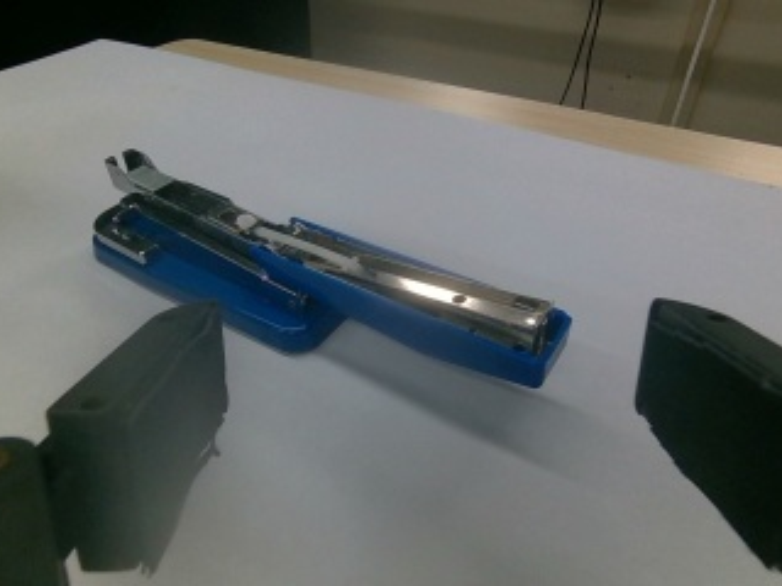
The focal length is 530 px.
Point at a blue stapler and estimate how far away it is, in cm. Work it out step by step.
Location: (294, 277)
Opposite edges: (299, 349), (341, 235)
Apparent span = √((341 - 299)² + (349 - 235)²) = 121 px
True span ≈ 4.5 cm
Distance = focal length × true span / apparent span = 530 × 4.5 / 121 = 19.7 cm
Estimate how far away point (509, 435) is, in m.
0.167
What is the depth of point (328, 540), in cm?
14.5
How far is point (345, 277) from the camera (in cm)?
18.0
